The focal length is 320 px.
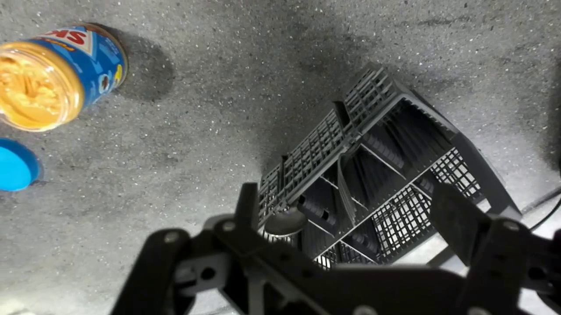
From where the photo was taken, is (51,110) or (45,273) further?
(45,273)

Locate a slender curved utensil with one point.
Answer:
(344, 183)

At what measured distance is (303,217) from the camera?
0.30 m

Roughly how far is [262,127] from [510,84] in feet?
1.00

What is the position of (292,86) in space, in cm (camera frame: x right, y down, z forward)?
(1.1, -8.6, 38.5)

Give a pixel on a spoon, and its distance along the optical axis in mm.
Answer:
[286,222], 291 mm

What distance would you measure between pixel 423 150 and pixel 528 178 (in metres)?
0.25

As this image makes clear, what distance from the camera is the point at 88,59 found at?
0.29 metres

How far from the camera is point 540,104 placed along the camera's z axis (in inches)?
15.62

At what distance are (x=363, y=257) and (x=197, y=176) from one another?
0.805 ft

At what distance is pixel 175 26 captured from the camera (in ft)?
1.15

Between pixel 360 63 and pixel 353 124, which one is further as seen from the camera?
pixel 360 63

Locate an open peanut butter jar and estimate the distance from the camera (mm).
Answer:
(35,88), 263 mm

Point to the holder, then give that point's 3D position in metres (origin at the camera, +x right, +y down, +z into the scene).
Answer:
(315,149), at (0.035, -0.009, 0.344)

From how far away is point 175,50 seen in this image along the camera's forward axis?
1.189 feet

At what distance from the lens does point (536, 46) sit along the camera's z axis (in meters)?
0.36

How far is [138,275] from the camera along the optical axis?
0.295ft

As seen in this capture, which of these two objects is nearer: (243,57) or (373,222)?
(243,57)

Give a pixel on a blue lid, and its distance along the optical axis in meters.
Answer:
[15,166], 0.415 meters

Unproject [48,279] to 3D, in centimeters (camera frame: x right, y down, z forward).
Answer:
(-40.0, 20.7, 54.9)

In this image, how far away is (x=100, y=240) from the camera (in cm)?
50.5

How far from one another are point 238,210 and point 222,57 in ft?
0.92
